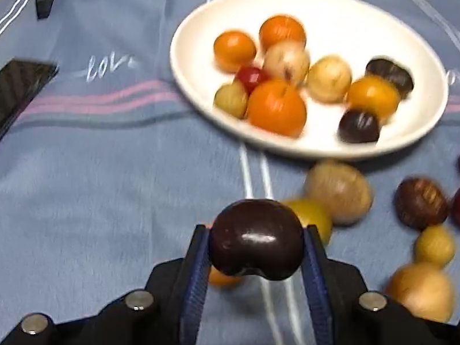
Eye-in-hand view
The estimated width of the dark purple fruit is 31 mm.
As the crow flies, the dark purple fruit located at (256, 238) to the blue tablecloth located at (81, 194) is 166 mm.
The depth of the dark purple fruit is 108 mm.
